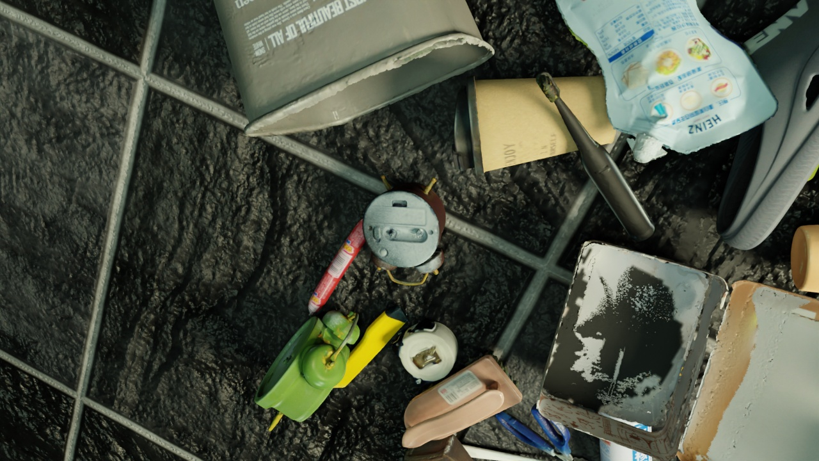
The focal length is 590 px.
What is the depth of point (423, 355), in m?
0.655
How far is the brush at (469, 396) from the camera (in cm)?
66.2
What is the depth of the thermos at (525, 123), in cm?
53.9
